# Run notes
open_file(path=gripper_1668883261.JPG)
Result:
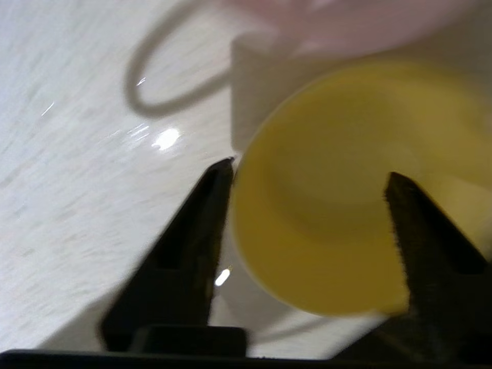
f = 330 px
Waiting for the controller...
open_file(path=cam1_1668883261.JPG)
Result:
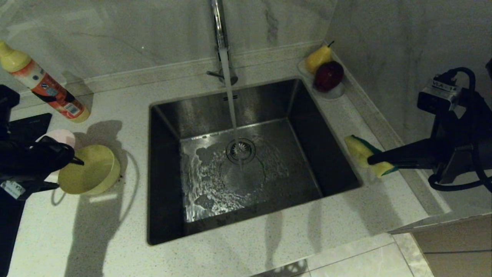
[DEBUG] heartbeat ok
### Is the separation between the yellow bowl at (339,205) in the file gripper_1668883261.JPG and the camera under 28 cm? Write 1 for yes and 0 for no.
1

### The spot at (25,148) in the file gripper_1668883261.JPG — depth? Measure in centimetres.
Around 18.0 cm.

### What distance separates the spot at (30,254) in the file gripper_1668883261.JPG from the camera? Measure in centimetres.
Around 20.8 cm.

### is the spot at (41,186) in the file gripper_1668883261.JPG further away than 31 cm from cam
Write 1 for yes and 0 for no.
0

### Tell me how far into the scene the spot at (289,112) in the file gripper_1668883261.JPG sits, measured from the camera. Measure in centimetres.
Around 16.9 cm.

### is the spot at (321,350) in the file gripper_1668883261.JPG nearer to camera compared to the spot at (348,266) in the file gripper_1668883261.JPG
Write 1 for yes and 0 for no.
0

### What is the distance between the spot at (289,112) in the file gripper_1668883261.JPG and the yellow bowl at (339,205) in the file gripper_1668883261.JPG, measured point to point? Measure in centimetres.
Around 6.4 cm.

